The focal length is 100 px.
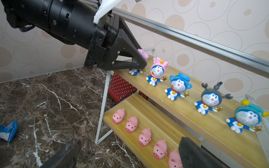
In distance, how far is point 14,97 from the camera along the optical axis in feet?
1.477

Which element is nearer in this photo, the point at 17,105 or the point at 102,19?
the point at 102,19

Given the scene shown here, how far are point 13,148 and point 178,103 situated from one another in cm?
52.0

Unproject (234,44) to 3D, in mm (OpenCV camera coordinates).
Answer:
(385, -140, 416)

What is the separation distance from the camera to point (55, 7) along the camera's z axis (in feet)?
0.412

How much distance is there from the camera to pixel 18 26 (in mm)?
138

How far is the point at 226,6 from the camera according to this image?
40.1 cm

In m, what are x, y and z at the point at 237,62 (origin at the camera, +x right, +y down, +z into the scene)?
(0.406, -0.081, 0.426)

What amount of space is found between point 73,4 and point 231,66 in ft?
1.859

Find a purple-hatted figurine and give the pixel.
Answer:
[142,53]

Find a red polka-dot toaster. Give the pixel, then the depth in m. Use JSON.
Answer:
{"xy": [120, 88], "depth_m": 0.565}

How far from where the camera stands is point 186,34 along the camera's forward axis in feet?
1.534

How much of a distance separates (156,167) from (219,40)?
0.496 meters

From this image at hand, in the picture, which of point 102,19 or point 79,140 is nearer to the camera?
point 102,19

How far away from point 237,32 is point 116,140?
0.618 m

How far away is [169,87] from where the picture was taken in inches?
9.13

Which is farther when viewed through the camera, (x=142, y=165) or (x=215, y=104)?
(x=142, y=165)

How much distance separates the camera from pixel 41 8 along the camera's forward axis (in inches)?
4.82

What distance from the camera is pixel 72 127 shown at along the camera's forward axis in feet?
1.412
